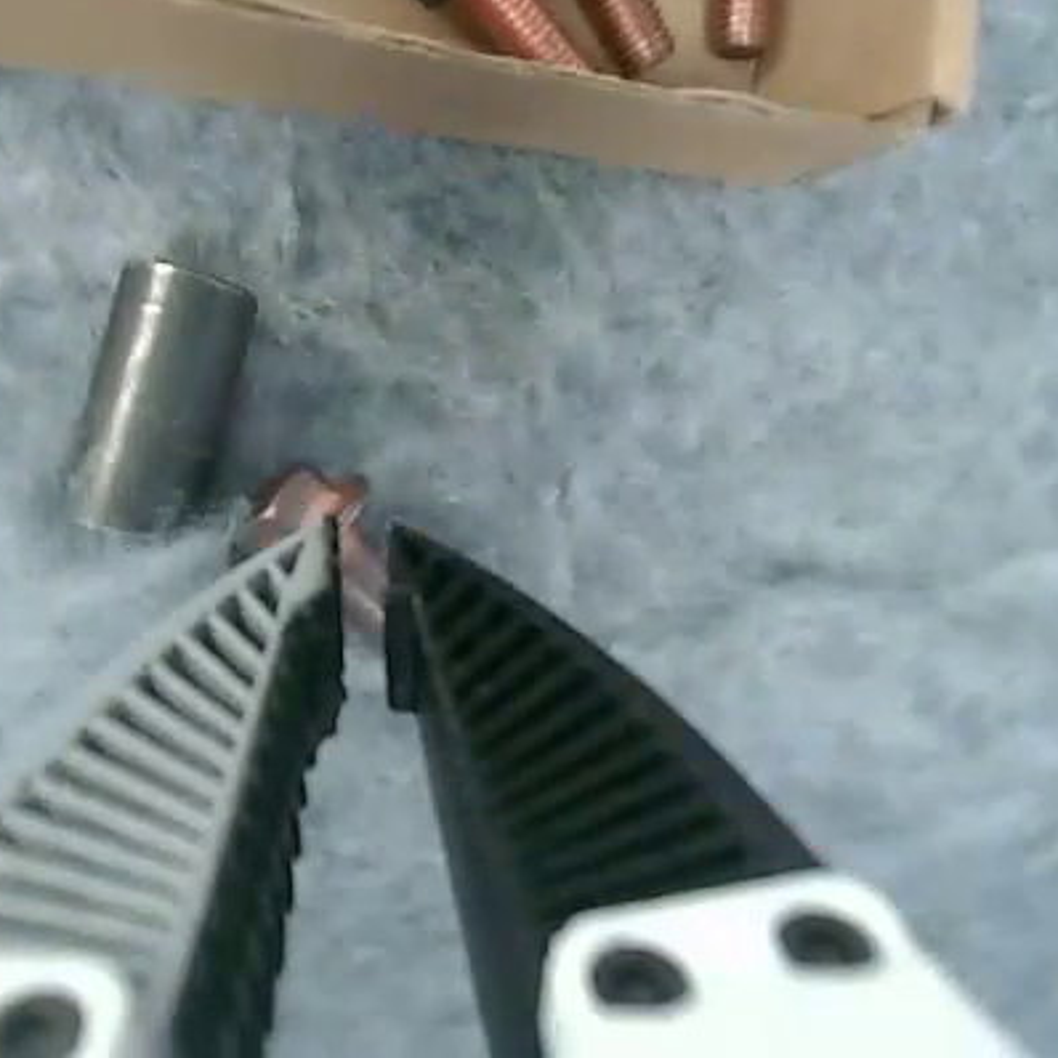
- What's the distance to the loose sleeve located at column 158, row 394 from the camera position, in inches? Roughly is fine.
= 5
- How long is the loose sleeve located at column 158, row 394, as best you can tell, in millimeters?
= 32
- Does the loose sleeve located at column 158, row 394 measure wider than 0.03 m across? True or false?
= False
